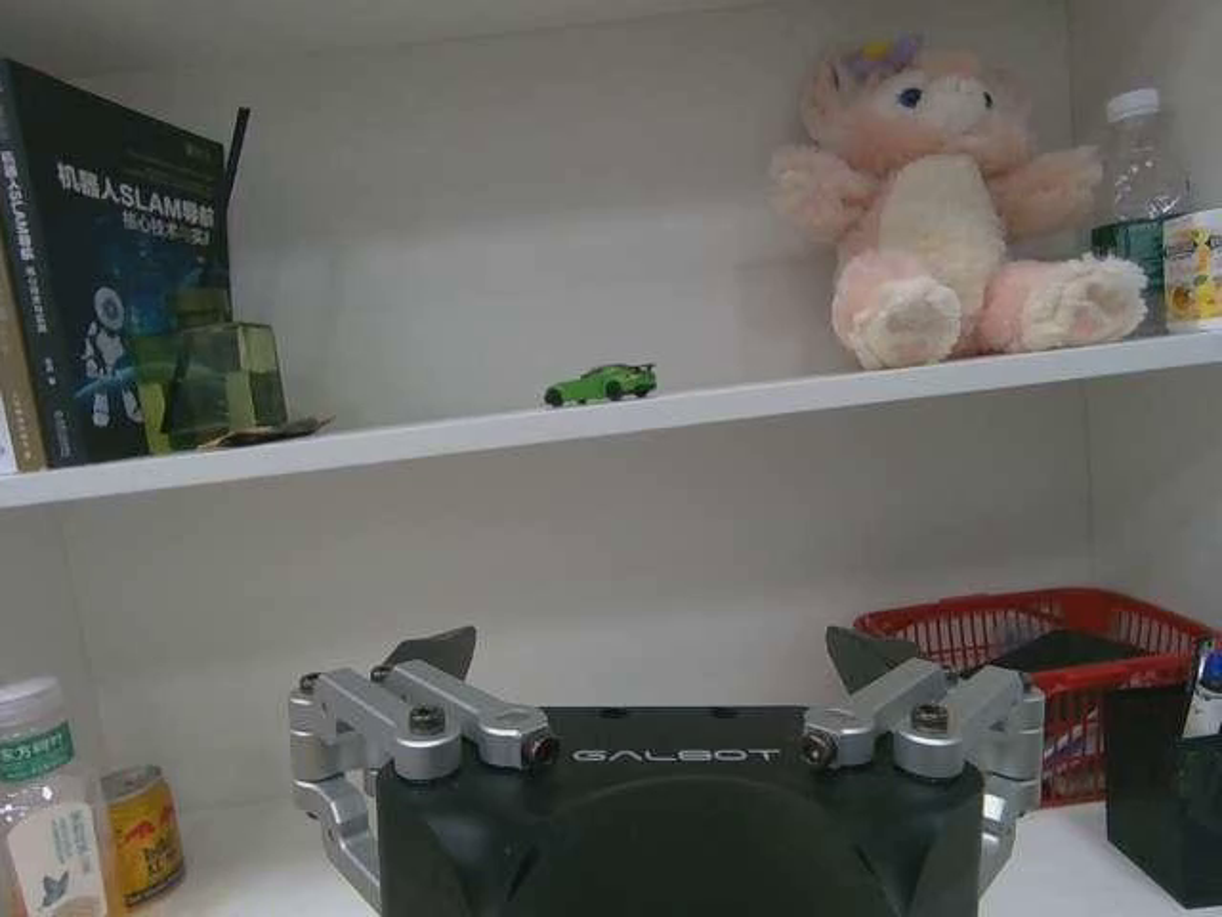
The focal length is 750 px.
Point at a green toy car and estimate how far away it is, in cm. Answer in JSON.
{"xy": [602, 383], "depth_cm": 50.6}
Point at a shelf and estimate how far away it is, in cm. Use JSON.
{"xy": [575, 426], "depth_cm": 45.0}
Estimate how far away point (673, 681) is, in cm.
71.8
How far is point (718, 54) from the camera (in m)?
0.655
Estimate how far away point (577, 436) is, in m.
0.452
